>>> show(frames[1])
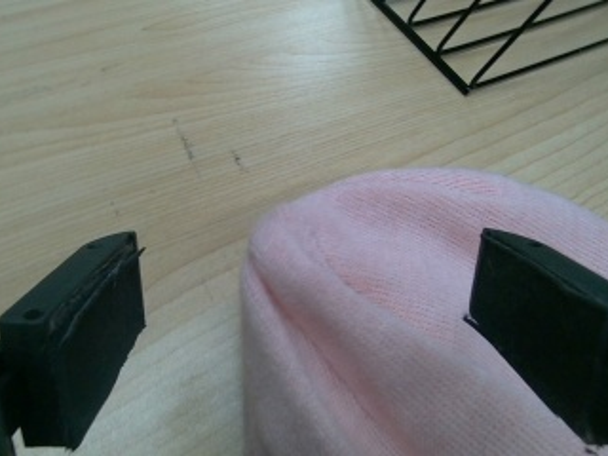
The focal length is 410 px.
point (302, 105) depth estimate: 9.2 inches
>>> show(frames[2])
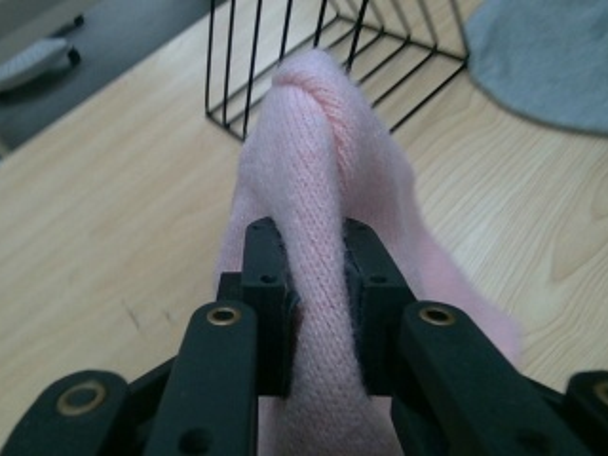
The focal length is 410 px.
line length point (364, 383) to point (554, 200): 10.4 inches
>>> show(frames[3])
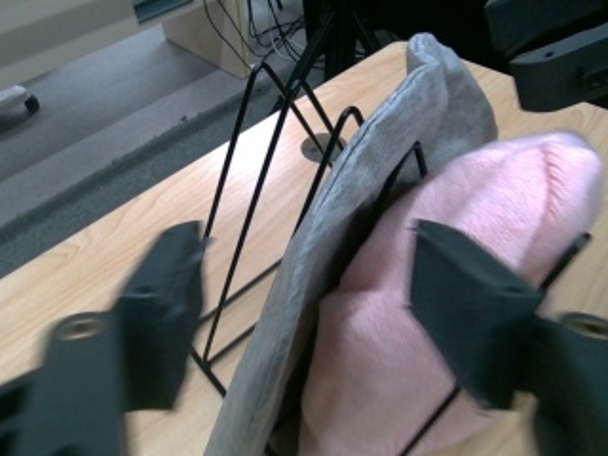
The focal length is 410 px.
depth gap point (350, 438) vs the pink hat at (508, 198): 1.7 inches
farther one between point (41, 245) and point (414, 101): Point (41, 245)
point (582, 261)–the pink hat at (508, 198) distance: 10.6 inches
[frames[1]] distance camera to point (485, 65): 10.3 inches
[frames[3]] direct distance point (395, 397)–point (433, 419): 1.3 inches
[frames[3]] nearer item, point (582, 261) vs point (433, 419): Point (433, 419)
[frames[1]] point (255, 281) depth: 6.6 inches
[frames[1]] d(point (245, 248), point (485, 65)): 7.5 inches
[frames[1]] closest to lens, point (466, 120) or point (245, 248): Point (245, 248)
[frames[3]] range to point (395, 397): 5.8 inches
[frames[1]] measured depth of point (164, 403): 5.8 inches
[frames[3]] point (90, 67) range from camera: 67.5 inches
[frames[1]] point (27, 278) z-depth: 6.3 inches
